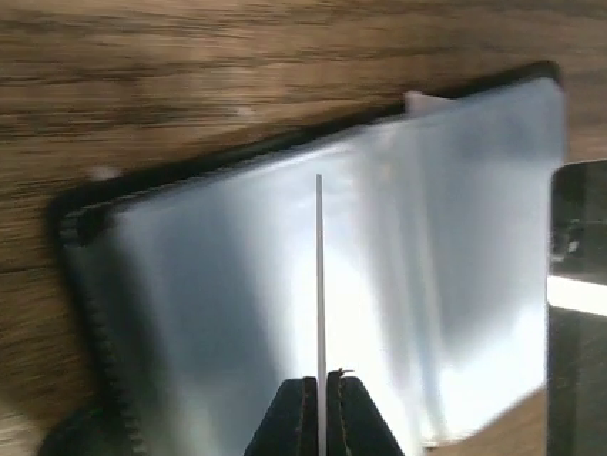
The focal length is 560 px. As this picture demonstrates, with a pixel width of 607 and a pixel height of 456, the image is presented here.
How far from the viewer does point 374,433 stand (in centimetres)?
7.1

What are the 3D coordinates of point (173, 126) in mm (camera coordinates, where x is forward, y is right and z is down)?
(116, -27, -21)

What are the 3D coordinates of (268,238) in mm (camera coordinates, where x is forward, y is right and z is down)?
(122, -8, 2)

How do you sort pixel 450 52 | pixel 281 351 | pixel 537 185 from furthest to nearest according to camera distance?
pixel 537 185 → pixel 450 52 → pixel 281 351

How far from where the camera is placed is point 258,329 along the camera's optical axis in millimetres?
125

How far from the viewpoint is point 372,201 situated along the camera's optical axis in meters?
0.13

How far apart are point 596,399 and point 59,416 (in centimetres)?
11.1

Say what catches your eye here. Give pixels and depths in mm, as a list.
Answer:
- open card holder [228, 288]: 119 mm

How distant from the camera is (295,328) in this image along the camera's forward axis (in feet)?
0.43

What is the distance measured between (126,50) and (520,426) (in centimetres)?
18.2

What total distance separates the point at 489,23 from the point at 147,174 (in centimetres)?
11.0

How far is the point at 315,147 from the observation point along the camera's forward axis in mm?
132

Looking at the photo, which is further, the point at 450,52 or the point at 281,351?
the point at 450,52

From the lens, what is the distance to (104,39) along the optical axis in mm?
106

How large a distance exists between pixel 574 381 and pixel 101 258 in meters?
0.10

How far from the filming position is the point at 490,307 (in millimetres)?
169

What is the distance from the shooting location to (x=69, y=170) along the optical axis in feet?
0.35

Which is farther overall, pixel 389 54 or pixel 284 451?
pixel 389 54
